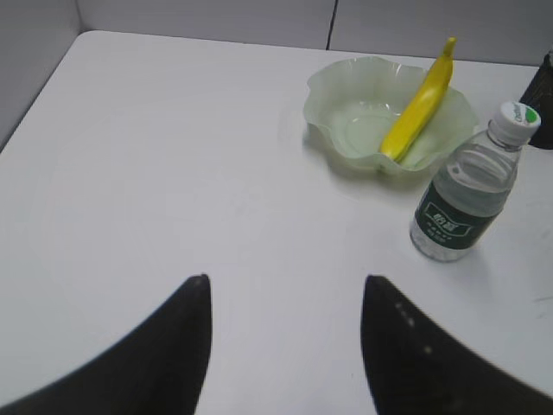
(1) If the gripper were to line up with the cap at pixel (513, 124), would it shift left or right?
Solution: Right
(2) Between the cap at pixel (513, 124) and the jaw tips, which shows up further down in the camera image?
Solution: The jaw tips
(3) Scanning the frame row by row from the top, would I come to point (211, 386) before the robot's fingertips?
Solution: No
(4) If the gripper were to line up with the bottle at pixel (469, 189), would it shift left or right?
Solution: Right
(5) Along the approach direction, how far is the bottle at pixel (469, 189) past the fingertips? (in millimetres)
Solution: 242 millimetres
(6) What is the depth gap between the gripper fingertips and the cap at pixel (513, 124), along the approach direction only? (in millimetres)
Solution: 221 millimetres
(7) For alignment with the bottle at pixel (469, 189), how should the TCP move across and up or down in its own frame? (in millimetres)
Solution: Right by 160 millimetres, then down by 53 millimetres
